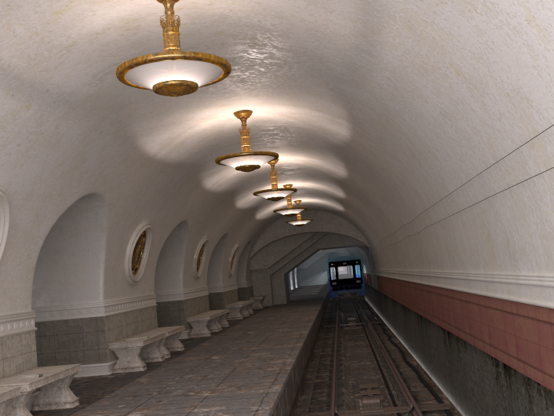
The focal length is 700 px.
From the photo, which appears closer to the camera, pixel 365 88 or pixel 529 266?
pixel 529 266

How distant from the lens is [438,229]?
405 inches

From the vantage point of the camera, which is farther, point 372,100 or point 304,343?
point 304,343

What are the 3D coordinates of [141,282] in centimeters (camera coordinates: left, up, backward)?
(272, -151, -1397)

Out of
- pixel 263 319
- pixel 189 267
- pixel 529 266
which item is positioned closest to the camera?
pixel 529 266

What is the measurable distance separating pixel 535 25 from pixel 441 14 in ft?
3.54

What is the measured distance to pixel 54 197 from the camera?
29.7 ft

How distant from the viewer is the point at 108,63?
749 cm

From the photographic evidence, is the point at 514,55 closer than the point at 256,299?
Yes

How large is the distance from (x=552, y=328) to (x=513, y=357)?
1.45m

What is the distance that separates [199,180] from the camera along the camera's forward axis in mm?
14765

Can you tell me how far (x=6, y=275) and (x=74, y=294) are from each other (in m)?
3.51

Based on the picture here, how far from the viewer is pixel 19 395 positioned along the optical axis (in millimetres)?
7088

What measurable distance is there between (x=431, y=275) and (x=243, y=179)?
6.84 meters

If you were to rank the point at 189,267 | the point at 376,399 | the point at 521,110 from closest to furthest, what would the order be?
the point at 521,110 < the point at 376,399 < the point at 189,267

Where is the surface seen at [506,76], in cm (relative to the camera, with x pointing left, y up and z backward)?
(-152, 87, -464)

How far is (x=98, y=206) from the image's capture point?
11.0 m

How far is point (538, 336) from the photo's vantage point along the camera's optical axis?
18.9 ft

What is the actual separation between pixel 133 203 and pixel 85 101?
4286mm

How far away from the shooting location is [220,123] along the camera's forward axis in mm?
11513

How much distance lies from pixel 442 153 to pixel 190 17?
3.03 meters

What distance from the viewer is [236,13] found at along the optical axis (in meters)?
6.83

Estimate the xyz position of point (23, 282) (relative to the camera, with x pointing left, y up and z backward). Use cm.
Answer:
(319, -94, -873)
